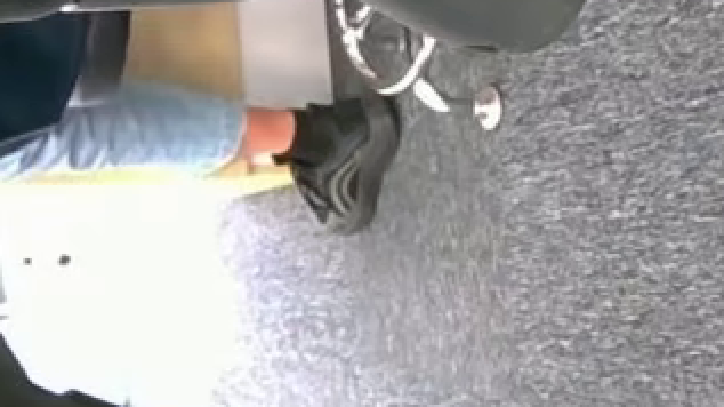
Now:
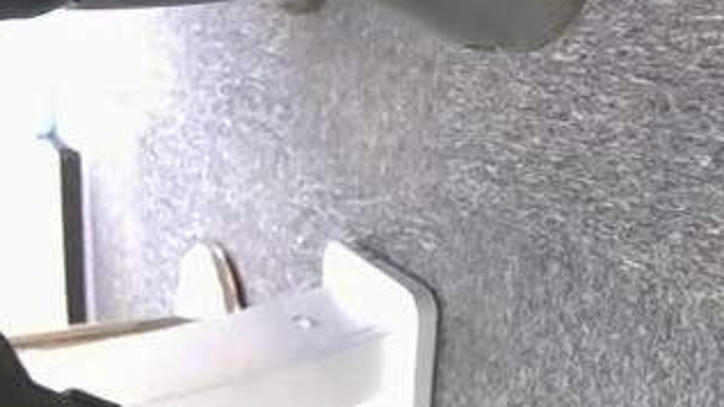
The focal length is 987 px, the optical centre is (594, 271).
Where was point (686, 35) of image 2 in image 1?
out of view
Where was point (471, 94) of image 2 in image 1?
[533, 272]
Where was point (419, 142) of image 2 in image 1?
[487, 333]
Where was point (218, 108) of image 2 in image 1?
[283, 344]
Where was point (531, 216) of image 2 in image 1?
[615, 382]
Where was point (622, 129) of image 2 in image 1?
[696, 272]
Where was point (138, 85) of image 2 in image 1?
[204, 339]
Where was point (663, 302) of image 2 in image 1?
out of view
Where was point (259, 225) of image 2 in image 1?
out of view
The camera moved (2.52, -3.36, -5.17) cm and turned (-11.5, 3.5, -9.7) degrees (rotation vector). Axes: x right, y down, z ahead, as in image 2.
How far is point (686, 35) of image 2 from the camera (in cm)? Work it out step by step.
Match in image 1: out of view, so can't triangulate
Depth ≈ 87.7 cm
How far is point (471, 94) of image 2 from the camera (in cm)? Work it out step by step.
Match in image 1: (533, 272)
Lens distortion: small
Without the rotation = (533, 272) rotated by (11.5, -3.5, 9.7) degrees = (488, 56)
Shift in y = 56 - 94 = -38 px
Pixels from centre = 56 - 271 = -215 px
Depth = (focal length · move down - pixels from centre · move ahead) / shift = (987 · (-3.36) - (-215) · (-5.17)) / (-38) = (-3316.32 - 1111.55) / (-38) = -4427.87 / (-38) = 116.5 cm
